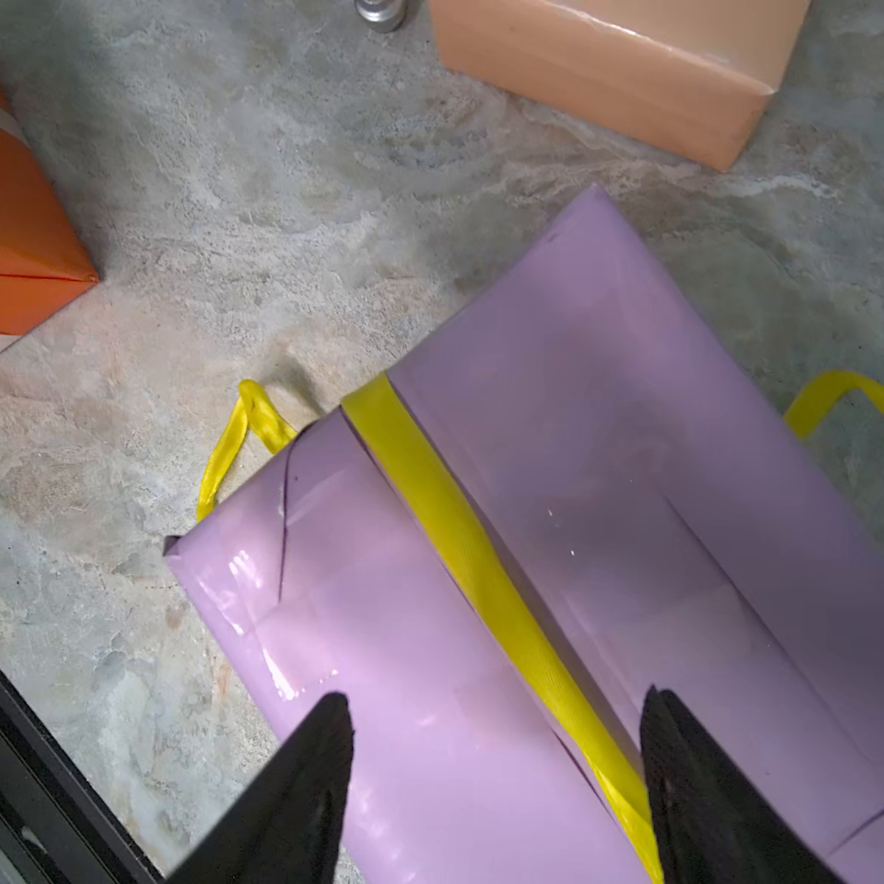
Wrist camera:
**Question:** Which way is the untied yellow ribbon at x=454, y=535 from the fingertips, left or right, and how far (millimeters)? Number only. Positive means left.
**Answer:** 9

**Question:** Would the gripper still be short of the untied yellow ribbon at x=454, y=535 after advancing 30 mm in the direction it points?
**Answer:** yes

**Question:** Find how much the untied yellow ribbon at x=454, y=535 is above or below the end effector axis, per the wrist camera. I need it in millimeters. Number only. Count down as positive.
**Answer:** -7

